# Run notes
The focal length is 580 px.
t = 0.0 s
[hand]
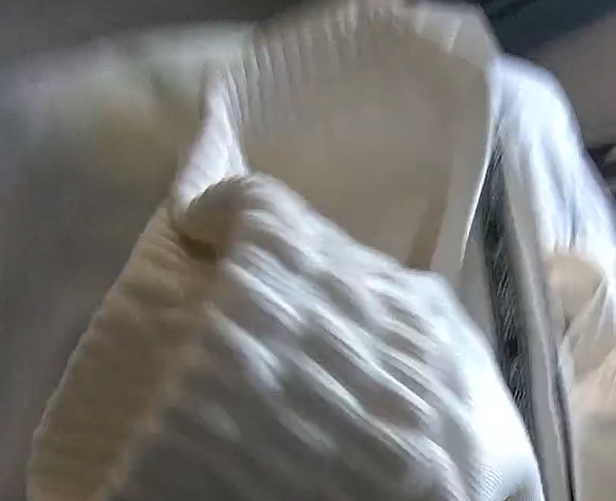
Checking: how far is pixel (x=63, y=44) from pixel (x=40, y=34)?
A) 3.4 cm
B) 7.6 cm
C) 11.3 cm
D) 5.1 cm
D)

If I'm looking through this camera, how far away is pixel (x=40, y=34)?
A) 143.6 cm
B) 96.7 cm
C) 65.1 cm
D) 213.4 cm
B)

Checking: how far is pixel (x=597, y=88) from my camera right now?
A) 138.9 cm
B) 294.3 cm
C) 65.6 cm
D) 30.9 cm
A)

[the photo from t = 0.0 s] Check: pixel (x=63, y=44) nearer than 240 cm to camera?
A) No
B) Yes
B)

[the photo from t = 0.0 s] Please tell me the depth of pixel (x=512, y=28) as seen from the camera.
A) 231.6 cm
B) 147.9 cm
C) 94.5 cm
B)

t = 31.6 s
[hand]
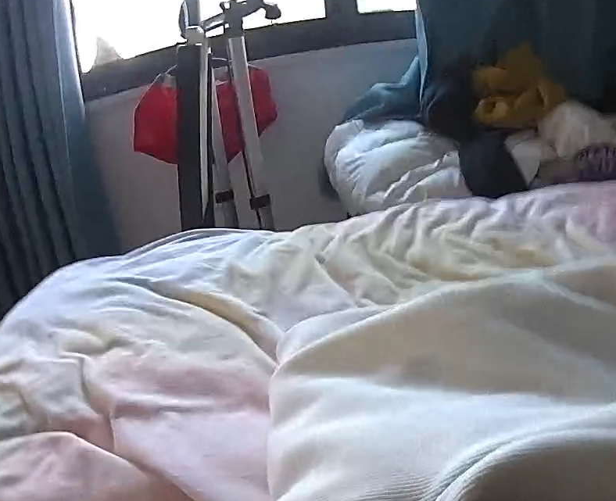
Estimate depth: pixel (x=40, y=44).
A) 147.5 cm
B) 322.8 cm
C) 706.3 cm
A)

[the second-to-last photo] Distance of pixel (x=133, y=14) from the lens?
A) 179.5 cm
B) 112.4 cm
B)

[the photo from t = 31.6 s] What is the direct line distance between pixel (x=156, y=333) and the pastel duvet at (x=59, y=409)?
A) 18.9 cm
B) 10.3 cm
B)

